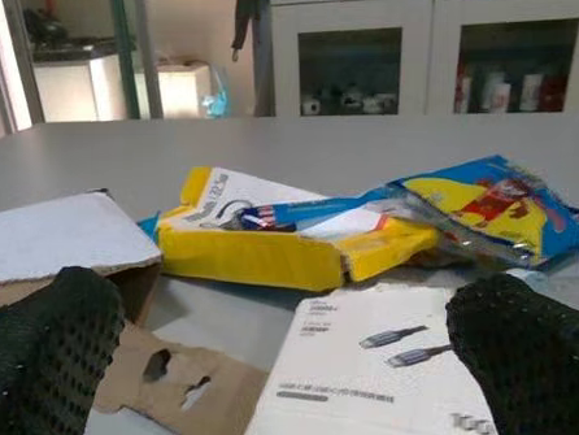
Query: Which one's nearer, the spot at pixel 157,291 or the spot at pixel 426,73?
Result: the spot at pixel 157,291
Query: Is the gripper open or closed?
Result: The gripper is open, with its two fingers wide apart.
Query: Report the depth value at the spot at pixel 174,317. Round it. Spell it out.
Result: thirty centimetres
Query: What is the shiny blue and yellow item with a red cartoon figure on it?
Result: It is a plastic snack-style packet or wrapper.
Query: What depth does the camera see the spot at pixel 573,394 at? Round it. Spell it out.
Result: seven centimetres
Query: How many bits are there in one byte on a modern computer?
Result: Eight bits
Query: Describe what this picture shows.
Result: Several pieces of packaging, including cardboard, boxes and a colourful wrapper, lie on a pale table between two black gripper fingers, with glass-fronted cabinets behind.
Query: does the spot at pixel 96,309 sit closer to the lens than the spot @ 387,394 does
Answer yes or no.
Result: yes
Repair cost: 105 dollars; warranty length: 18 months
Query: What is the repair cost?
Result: 105 dollars
